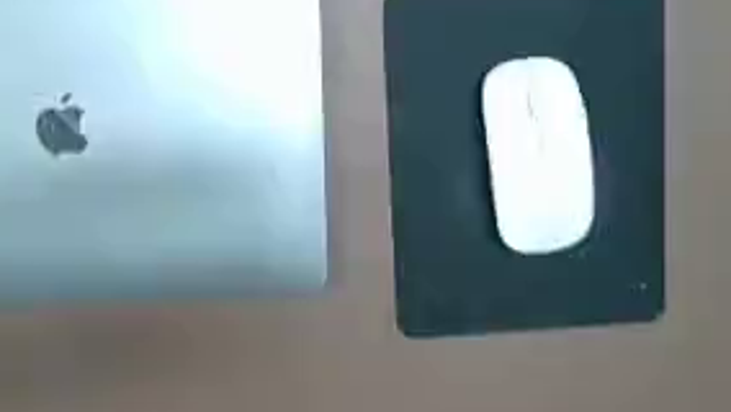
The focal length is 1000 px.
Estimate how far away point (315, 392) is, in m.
0.612
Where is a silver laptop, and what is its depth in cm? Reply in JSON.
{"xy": [47, 119], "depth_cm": 57.9}
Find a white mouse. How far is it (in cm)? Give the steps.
Pixel: (539, 150)
Edge pixels: (528, 57), (551, 252)
Span in the image = √((551 - 528)² + (252 - 57)²) = 196 px
Physical span ≈ 11.3 cm
Distance from the camera = focal length × physical span / span in the image = 1000 × 11.3 / 196 = 57.7 cm
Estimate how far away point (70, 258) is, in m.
0.593
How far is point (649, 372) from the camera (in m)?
0.611
